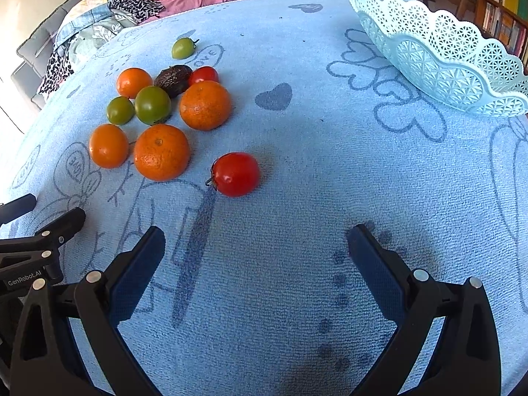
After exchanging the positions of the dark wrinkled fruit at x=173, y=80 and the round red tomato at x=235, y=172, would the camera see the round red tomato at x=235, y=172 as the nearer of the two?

no

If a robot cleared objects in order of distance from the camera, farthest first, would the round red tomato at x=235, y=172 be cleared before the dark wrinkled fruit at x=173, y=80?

no

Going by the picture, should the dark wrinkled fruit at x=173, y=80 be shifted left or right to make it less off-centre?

right

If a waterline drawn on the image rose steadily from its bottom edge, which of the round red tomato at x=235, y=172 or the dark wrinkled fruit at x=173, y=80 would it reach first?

the round red tomato

